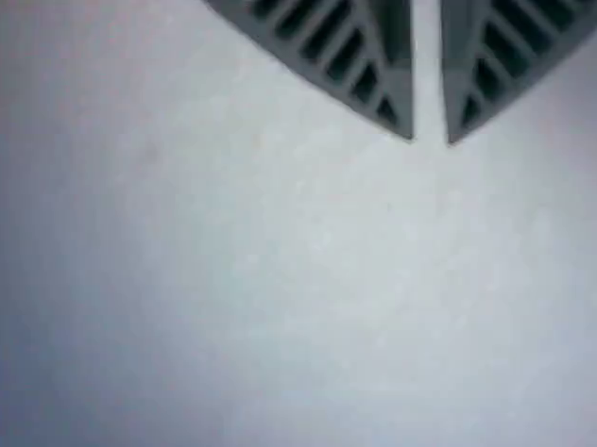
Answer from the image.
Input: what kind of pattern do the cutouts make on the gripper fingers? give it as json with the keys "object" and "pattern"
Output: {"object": "gripper fingers", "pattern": "slanted ribs with gaps between them"}
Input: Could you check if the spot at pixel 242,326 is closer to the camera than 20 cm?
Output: Yes
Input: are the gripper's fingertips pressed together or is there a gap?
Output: slightly apart, with a narrow gap
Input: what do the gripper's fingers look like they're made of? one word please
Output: plastic
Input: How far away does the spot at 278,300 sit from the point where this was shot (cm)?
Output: 18 cm
